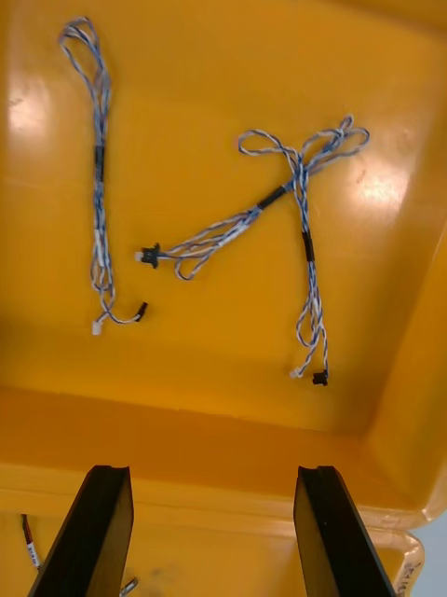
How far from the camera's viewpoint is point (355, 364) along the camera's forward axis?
26.4 cm

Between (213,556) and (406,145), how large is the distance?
338mm

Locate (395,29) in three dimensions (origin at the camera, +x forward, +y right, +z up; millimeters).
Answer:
(208, 103, 154)

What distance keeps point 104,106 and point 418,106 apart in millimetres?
186

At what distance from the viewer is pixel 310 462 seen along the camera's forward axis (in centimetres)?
24.3

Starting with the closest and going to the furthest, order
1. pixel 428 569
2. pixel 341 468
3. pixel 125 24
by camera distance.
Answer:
1. pixel 125 24
2. pixel 341 468
3. pixel 428 569

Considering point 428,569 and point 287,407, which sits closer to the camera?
point 287,407

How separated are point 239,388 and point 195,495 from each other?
7.8 centimetres

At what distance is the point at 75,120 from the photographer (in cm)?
20.7

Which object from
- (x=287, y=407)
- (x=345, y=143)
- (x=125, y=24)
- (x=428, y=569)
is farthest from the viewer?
(x=428, y=569)

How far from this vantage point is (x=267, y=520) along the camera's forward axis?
21.3 cm

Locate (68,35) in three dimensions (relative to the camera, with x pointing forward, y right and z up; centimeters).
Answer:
(19.5, -7.9, 14.1)

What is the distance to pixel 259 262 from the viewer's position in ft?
0.780

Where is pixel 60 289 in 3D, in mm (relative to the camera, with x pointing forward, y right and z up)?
(231, -98, 5)

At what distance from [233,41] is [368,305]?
18.3cm

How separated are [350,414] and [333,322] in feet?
0.251

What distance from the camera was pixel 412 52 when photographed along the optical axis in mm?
213

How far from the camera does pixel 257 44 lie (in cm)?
20.4

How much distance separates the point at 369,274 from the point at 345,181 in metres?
0.064

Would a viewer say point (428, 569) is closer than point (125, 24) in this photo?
No

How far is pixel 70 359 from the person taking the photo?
0.244 m

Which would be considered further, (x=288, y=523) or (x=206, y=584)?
(x=206, y=584)

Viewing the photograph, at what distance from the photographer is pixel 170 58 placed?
20.3 cm
